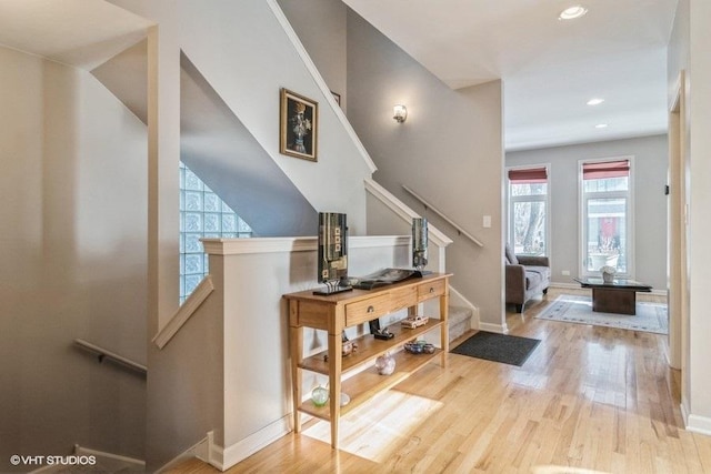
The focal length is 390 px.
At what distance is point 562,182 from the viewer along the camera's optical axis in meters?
6.87

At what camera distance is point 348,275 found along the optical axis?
2.58m

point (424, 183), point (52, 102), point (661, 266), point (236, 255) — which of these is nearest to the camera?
point (236, 255)

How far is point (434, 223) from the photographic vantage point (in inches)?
172

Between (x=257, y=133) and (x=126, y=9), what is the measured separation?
3.27 ft

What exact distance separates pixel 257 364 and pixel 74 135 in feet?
7.57

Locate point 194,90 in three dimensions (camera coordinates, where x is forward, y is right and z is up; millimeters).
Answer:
(2619, -1087, 993)

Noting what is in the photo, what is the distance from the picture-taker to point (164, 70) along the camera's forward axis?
227 cm

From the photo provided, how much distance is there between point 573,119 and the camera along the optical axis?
17.6ft

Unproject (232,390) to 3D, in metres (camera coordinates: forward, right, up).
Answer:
(1.83, -0.58, -0.72)

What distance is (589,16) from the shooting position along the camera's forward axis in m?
2.75

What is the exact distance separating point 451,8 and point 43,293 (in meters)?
3.51

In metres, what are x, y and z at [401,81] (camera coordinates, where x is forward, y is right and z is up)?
(4.50, 0.54, 1.81)

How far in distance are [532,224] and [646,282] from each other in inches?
76.8

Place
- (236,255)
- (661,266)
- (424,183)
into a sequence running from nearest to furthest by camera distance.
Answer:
(236,255) → (424,183) → (661,266)

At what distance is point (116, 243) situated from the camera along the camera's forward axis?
312 centimetres

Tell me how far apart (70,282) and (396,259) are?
2.48 metres

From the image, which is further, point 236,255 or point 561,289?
point 561,289

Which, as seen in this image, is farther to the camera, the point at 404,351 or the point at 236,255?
the point at 404,351

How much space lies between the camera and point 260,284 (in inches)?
76.5

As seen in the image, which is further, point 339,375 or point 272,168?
point 272,168

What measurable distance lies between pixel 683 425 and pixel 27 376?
4.10 meters

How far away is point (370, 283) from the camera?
230 cm
